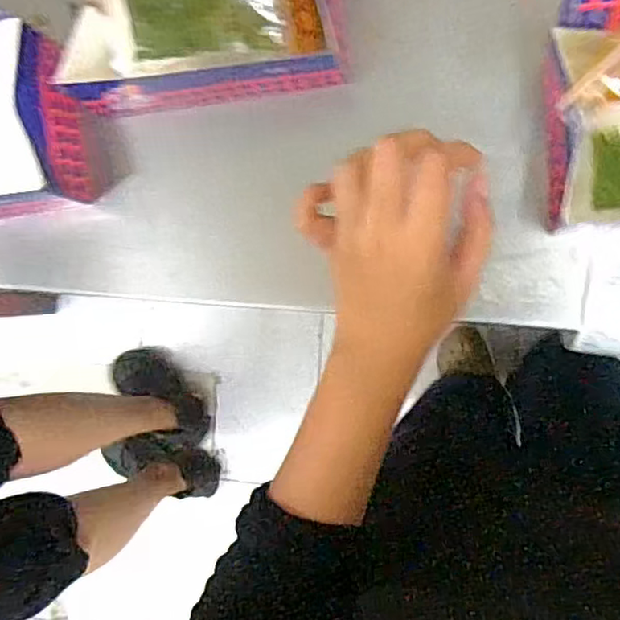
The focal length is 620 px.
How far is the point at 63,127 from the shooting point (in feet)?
1.501

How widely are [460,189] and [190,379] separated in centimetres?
114.2

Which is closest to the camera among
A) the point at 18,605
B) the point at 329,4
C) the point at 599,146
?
the point at 599,146

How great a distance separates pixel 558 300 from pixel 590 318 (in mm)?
23

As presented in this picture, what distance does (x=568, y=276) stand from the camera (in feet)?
1.246

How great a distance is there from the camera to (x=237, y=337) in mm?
1422

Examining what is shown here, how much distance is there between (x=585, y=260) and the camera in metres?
0.374

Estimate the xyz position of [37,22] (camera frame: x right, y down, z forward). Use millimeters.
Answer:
(-191, -205, 481)

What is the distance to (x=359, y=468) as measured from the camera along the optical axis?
339 millimetres

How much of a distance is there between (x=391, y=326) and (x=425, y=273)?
34 mm

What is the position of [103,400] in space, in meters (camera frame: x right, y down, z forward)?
(-0.369, 0.170, 1.182)

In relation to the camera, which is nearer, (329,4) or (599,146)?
(599,146)

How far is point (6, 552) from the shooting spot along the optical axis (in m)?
0.937

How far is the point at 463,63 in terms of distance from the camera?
1.306 ft

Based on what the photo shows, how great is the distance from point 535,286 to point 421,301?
120 mm

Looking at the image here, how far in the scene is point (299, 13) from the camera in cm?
39.2

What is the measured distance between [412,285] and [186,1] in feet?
0.739

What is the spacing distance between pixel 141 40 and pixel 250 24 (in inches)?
2.66

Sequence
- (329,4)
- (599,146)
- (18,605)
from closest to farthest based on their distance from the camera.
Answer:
(599,146) → (329,4) → (18,605)

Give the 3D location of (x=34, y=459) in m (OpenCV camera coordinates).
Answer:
(-0.437, 0.248, 1.054)

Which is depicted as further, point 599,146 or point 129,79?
point 129,79

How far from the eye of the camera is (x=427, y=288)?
30.8 centimetres
